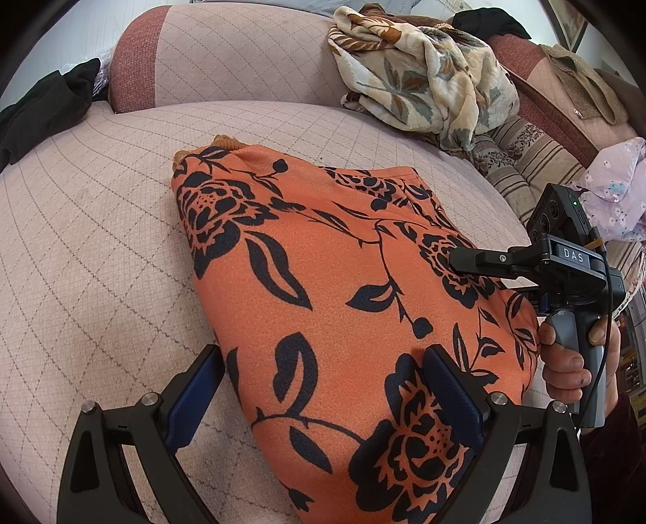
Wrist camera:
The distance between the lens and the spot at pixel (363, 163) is 295 mm.
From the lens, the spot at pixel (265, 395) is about 76 mm away.
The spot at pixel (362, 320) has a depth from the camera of 97 mm.
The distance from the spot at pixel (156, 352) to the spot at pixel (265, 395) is 87 mm.
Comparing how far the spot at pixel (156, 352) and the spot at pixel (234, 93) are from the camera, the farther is the spot at pixel (234, 93).
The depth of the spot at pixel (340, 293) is 100 mm.
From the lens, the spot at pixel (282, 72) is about 340 mm away.
